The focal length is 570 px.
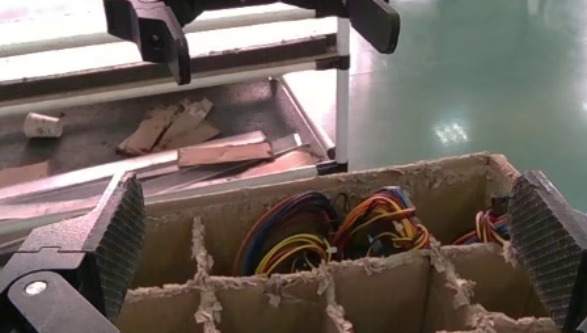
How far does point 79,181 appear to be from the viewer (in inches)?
57.31

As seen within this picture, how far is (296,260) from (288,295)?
5.3 centimetres

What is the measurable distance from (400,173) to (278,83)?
142.1cm

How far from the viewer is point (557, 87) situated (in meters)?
2.710

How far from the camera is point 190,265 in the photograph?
0.507 m

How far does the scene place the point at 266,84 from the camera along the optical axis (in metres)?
1.907

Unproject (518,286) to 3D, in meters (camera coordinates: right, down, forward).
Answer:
(0.185, 0.099, 0.472)

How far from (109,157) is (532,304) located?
129.7 centimetres

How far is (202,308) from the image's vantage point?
1.375 feet

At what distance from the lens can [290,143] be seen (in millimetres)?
1582

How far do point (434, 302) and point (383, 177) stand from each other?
12.2 cm

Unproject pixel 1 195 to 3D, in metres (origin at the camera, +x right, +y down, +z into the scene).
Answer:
(-0.719, 0.073, 1.397)

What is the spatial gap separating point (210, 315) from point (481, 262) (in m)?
0.220

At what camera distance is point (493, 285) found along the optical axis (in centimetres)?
47.1

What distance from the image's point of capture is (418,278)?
46.4cm

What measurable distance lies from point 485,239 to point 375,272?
9.7 cm

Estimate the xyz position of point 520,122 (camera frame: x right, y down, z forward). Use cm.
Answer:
(97.8, -18.9, 246.2)

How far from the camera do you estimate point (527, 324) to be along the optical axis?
0.396m
